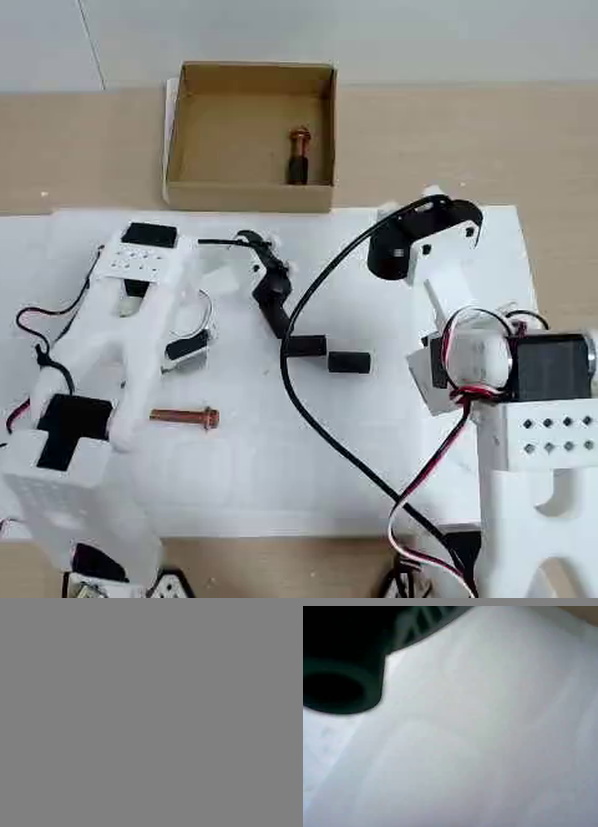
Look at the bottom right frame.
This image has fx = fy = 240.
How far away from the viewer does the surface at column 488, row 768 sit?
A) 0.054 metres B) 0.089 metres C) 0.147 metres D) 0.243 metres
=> D
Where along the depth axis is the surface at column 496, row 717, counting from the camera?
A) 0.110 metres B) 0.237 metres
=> B
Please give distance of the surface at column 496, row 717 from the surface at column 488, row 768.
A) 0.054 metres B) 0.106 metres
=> A
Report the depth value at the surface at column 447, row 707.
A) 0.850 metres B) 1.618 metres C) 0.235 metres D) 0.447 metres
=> C
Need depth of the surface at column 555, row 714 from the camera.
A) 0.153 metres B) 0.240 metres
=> B
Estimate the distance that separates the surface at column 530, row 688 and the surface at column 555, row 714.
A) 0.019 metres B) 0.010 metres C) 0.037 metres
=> C
